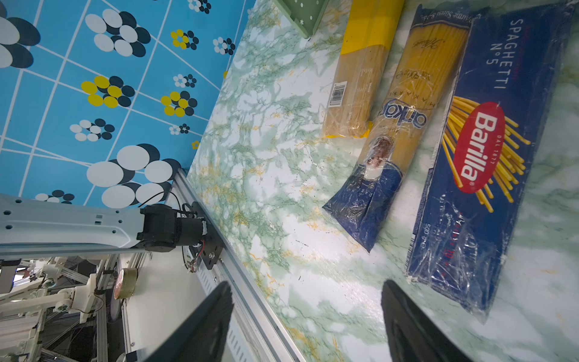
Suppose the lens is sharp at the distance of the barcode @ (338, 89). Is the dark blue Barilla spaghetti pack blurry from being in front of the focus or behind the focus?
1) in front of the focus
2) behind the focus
1) in front of the focus

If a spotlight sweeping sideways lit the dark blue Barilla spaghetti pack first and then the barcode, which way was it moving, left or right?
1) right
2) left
2) left

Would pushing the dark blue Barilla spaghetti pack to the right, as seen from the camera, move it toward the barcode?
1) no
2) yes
1) no

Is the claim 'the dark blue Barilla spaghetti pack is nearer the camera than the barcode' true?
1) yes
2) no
1) yes

